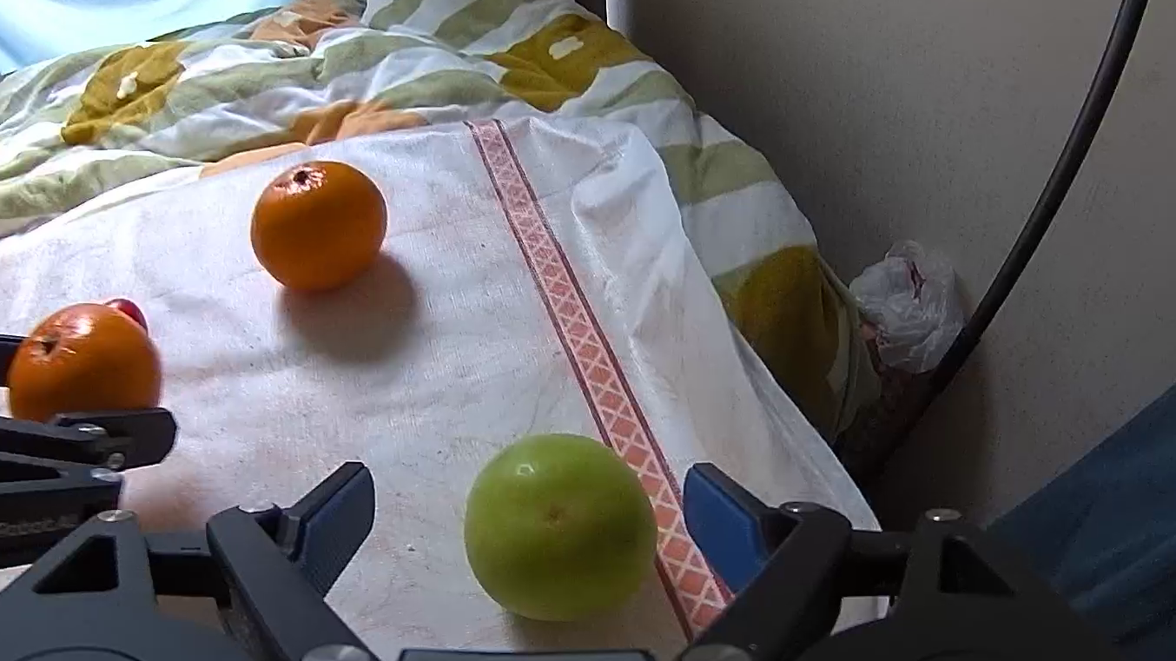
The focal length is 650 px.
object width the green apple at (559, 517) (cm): 5
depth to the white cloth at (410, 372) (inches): 10
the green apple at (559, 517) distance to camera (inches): 6
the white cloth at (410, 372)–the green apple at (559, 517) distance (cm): 11
